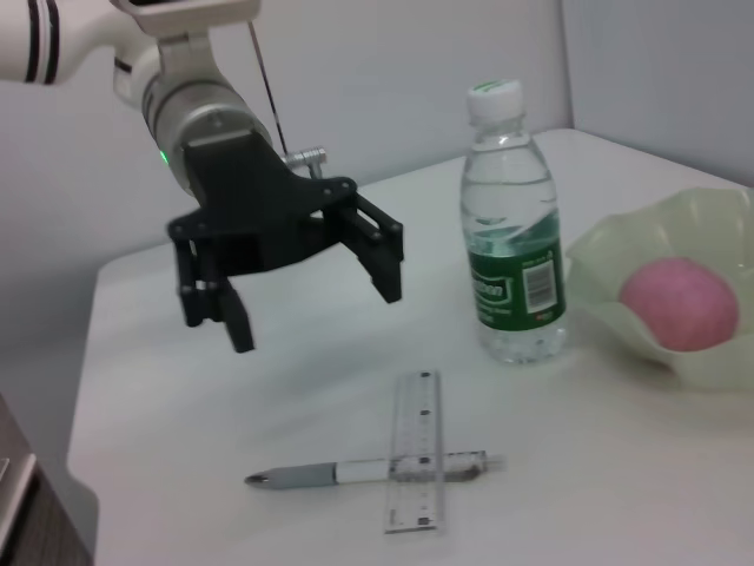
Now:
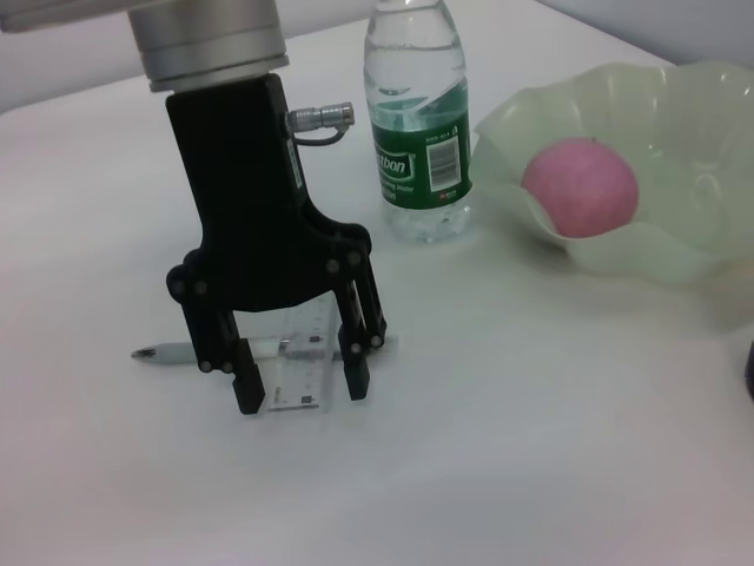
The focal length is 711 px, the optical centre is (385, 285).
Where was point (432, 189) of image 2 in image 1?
[529, 310]
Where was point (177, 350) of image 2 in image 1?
[287, 475]
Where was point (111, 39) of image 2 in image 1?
hidden
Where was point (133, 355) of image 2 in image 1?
[245, 481]
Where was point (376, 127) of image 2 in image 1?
[472, 254]
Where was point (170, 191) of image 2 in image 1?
[271, 324]
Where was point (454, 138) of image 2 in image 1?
[549, 262]
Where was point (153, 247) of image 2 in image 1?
[259, 376]
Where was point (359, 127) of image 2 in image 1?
[446, 259]
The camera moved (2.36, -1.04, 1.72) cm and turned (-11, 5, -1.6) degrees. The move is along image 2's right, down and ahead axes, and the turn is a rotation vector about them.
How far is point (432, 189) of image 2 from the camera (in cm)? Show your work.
Same point in image 1: (529, 310)
Lens distortion: small
Without the rotation = (529, 310) rotated by (11, -5, 1.6) degrees = (468, 176)
Parallax in x = 468 - 432 = 36 px
Pixels from centre = 468 - 385 = 83 px
Depth = (focal length * move right - pixels from centre * move ahead) / parallax = (711 * 2.36 - 83 * 1.72) / 36 = (1677.96 - 142.76) / 36 = 1535.2 / 36 = 42.6 cm
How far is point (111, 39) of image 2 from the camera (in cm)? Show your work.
Same point in image 1: hidden, so can't triangulate
Estimated depth: about 75.6 cm
